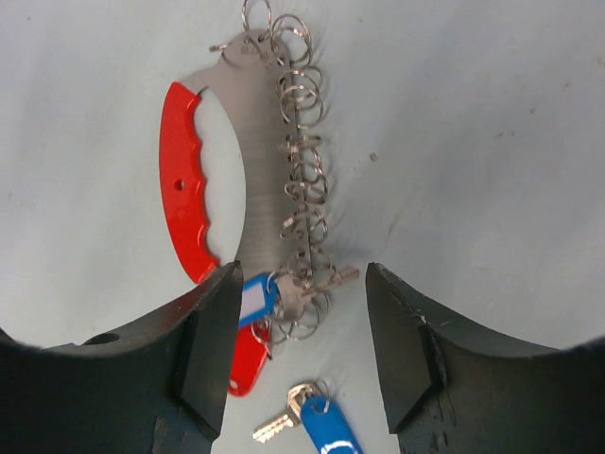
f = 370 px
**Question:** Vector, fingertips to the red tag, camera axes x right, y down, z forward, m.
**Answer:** [-0.030, 0.054, 0.057]

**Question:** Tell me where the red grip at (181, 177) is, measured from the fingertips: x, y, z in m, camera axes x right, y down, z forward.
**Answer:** [-0.072, -0.047, 0.067]

